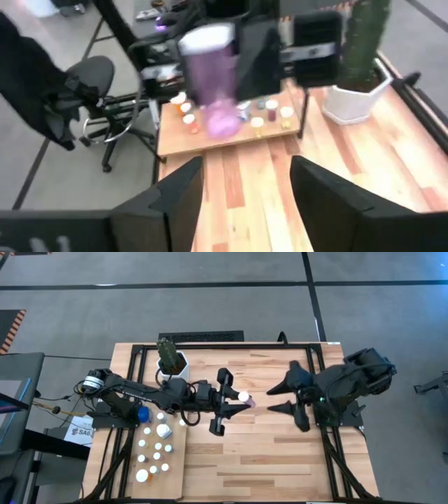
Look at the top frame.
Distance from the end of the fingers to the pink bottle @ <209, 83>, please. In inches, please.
2.1 inches

